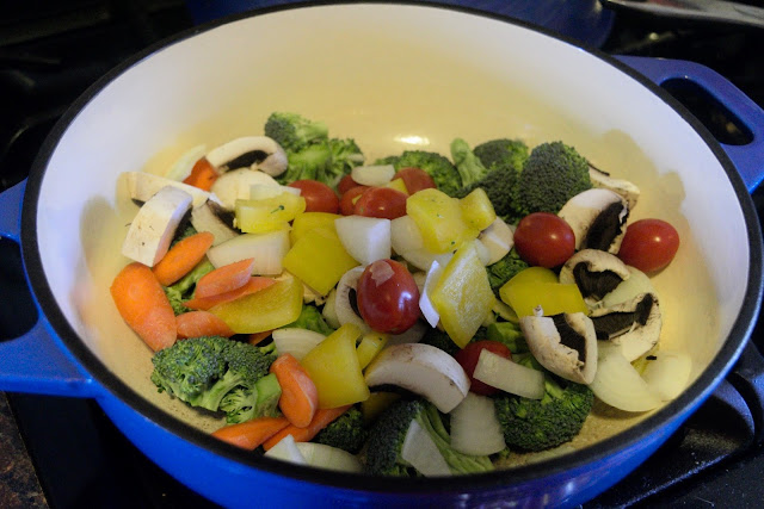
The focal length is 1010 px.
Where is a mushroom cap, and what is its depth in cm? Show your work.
Pixel: (564, 345)
Edge pixels: (524, 316), (596, 370)
Apparent size = √((596 - 524)² + (370 - 316)²) = 90 px
Real size ≈ 3.8 cm
Depth = focal length · real size / apparent size = 1010 · 3.8 / 90 = 42.6 cm
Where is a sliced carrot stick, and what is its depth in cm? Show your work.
Pixel: (232, 295)
Edge pixels: (186, 306), (273, 279)
Apparent size = √((273 - 186)² + (306 - 279)²) = 91 px
Real size ≈ 4.1 cm
Depth = focal length · real size / apparent size = 1010 · 4.1 / 91 = 45.5 cm
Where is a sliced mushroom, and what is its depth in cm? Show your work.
Pixel: (420, 373)
Edge pixels: (373, 360), (468, 388)
Apparent size = √((468 - 373)² + (388 - 360)²) = 99 px
Real size ≈ 4.1 cm
Depth = focal length · real size / apparent size = 1010 · 4.1 / 99 = 41.8 cm
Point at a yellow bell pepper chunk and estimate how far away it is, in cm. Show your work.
Pixel: (463, 295)
Edge pixels: (460, 347), (467, 242)
Apparent size = √((467 - 460)² + (347 - 242)²) = 105 px
Real size ≈ 4.7 cm
Depth = focal length · real size / apparent size = 1010 · 4.7 / 105 = 45.2 cm
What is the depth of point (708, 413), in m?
0.45
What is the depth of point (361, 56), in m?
0.57
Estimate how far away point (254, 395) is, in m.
0.43
